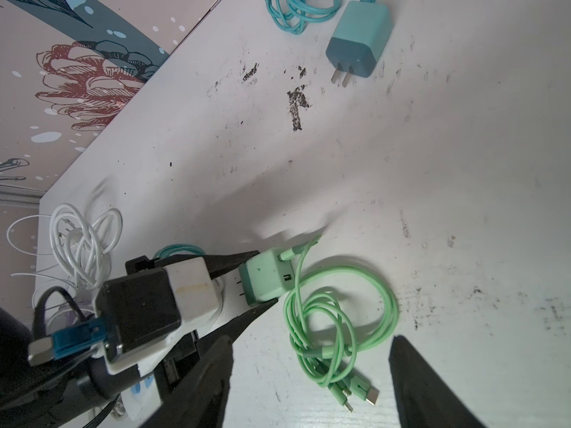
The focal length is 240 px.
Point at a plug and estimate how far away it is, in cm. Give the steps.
Position in the image: (362, 31)
Opposite edges: (333, 32), (380, 53)
Size in pixels = sqrt((380 - 333)**2 + (53 - 32)**2) = 51 px
Actual size ~ 4.4 cm
Distance from the camera = focal length * actual size / size in pixels = 240 * 4.4 / 51 = 20.7 cm
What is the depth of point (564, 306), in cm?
14.2
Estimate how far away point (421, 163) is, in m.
0.189
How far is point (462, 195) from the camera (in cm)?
17.3
